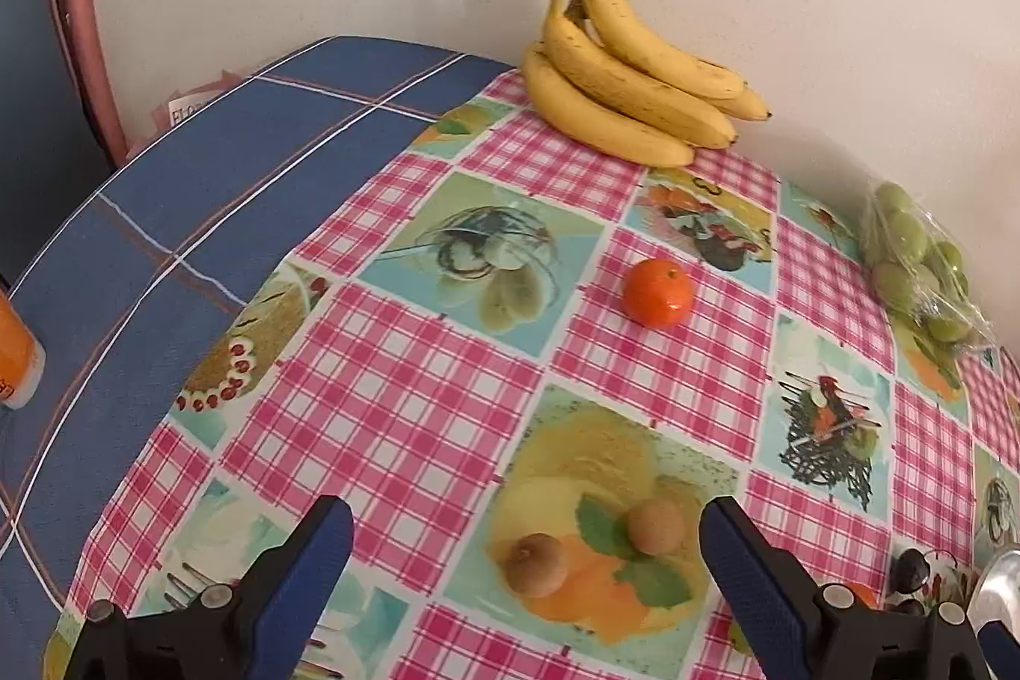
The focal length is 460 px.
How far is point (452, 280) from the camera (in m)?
0.256
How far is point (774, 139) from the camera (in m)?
0.362
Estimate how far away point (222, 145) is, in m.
0.303
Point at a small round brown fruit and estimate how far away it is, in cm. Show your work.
Pixel: (535, 565)
Opposite edges: (503, 571), (567, 560)
Apparent span = √((567 - 503)² + (571 - 560)²) = 65 px
Physical span ≈ 2.5 cm
Distance = focal length × physical span / apparent span = 460 × 2.5 / 65 = 17.7 cm
